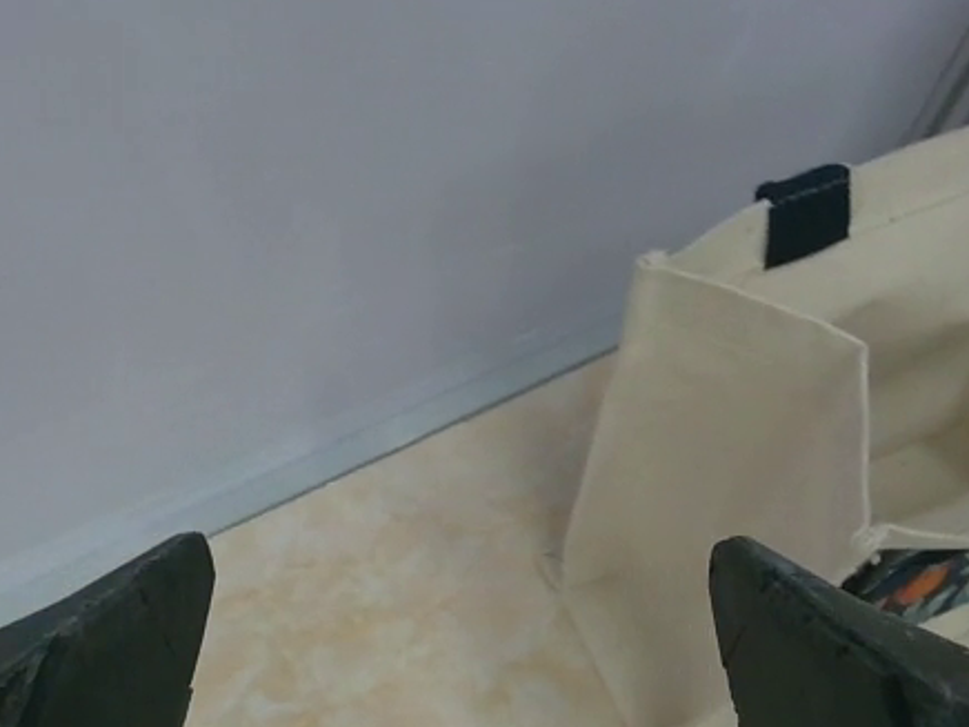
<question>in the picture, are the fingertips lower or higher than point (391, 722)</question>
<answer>higher</answer>
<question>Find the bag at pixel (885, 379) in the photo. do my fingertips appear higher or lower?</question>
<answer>lower</answer>
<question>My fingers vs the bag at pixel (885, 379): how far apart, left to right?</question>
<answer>right 218 mm</answer>
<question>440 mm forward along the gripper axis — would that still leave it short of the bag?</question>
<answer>nope</answer>
